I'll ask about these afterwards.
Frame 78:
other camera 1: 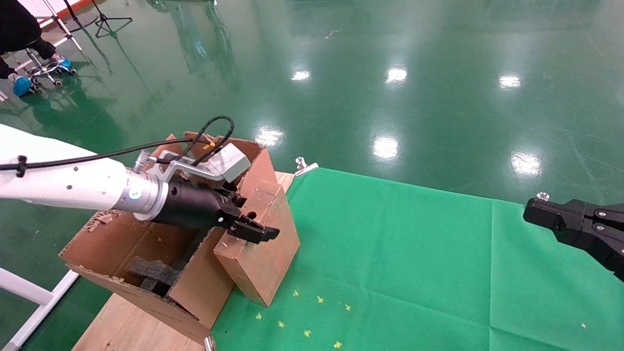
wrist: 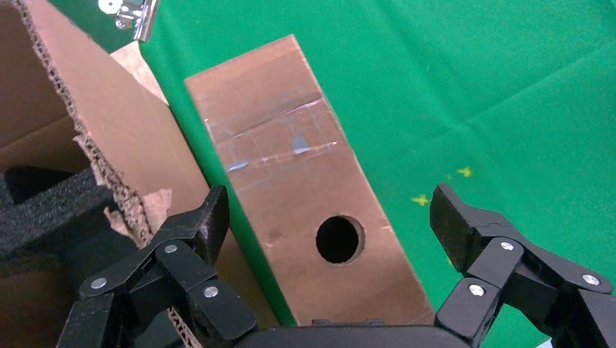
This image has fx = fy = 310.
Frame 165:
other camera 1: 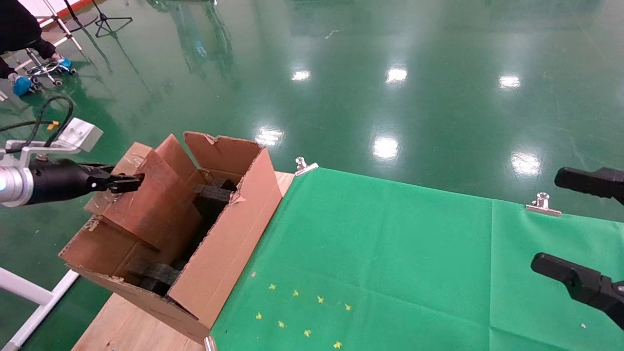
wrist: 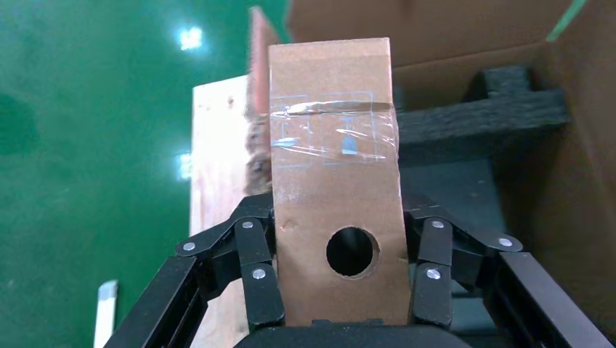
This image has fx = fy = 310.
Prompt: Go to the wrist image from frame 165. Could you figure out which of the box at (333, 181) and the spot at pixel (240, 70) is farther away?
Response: spot at pixel (240, 70)

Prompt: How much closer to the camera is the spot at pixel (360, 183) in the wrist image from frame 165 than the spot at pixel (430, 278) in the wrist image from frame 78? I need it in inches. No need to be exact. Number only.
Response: 5

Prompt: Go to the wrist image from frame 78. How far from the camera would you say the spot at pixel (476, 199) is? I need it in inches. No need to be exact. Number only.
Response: 10

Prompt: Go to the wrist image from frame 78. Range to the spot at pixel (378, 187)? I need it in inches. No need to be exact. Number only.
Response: 10

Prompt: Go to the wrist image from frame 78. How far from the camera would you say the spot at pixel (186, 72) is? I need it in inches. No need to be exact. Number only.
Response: 11

